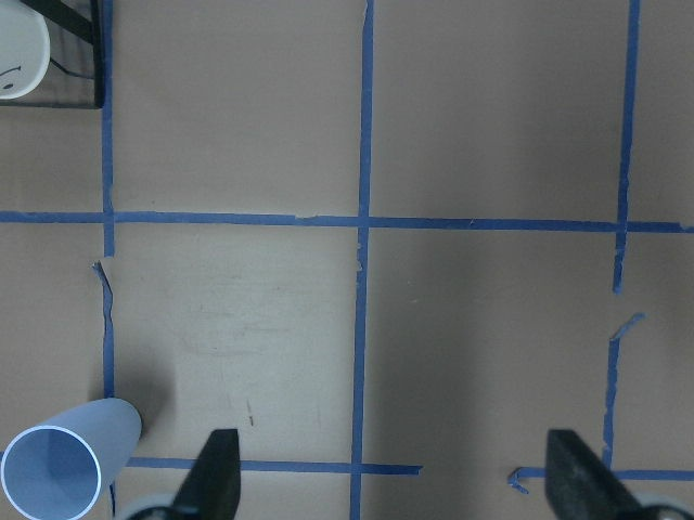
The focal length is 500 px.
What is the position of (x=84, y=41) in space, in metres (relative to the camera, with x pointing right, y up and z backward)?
(-0.240, 0.195, -0.448)

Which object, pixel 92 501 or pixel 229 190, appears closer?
pixel 92 501

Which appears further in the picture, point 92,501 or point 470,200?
point 470,200

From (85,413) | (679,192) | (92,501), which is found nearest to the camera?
(92,501)

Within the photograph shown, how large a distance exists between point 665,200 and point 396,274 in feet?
0.848

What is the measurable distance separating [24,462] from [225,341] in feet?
0.606

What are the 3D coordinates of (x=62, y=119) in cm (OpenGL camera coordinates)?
(-27.0, 13.0, -46.6)

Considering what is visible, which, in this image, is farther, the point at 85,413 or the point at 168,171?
the point at 168,171

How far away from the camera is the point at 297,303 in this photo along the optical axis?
1.564 ft

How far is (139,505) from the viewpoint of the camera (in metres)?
0.495

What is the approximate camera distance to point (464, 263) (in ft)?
1.547

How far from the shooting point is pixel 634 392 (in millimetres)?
478

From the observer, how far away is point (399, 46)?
0.458m

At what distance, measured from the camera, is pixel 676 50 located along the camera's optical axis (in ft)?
1.490

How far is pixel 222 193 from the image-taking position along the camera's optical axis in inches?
18.50

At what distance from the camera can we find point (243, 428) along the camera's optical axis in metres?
0.487

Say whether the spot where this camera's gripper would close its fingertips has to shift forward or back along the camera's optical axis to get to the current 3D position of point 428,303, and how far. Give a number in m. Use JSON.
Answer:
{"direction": "forward", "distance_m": 0.314}

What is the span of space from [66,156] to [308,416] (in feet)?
1.102

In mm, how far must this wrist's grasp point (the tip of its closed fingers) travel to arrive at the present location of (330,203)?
330

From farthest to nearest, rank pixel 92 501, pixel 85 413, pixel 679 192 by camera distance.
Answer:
pixel 679 192, pixel 85 413, pixel 92 501

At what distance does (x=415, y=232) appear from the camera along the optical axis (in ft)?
1.542

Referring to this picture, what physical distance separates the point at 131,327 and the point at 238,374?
0.111 meters

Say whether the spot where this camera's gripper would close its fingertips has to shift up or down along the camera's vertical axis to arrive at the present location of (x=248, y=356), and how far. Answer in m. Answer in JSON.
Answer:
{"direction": "down", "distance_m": 0.036}

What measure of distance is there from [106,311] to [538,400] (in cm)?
42.2

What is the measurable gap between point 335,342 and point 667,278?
1.042 ft

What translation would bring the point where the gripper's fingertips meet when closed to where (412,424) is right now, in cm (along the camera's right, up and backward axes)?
(4.7, -10.1, -32.3)

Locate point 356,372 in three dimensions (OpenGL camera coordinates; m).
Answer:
(0.004, -0.109, -0.481)
